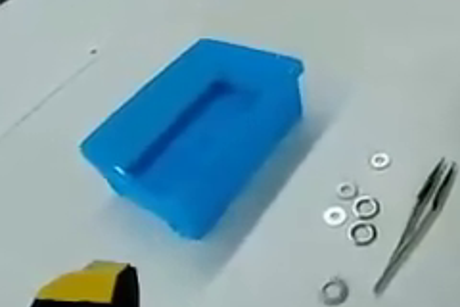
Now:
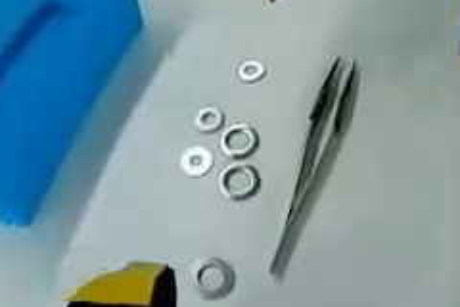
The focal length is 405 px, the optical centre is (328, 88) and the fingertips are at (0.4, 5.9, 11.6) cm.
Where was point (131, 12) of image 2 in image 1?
[294, 105]
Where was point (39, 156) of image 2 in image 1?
[218, 195]
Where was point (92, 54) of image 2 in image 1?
[266, 132]
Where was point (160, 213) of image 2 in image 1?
[302, 246]
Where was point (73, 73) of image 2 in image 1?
[252, 144]
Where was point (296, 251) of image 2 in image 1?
[394, 279]
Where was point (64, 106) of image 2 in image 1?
[237, 162]
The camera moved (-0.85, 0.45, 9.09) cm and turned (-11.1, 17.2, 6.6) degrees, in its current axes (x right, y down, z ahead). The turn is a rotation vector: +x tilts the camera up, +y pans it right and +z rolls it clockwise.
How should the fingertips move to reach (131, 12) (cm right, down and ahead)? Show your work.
Same point in image 1: (294, 105)
Lens distortion: too large to triangulate
Depth ≈ 22.7 cm
Right of the camera ≈ -12.2 cm
Down from the camera ≈ -4.7 cm
Offset = (right, down, depth) - fingertips = (-12.2, -4.7, 22.7) - (0.4, 5.9, 11.6) = (-12.6, -10.6, 11.1) cm
Would the fingertips close on that exact spot? no
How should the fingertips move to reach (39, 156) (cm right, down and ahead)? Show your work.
Same point in image 1: (218, 195)
Lens distortion: too large to triangulate
Depth ≈ 16.1 cm
Right of the camera ≈ -14.3 cm
Down from the camera ≈ 3.4 cm
Offset = (right, down, depth) - fingertips = (-14.3, 3.4, 16.1) - (0.4, 5.9, 11.6) = (-14.7, -2.5, 4.5) cm
Would the fingertips close on that exact spot? no
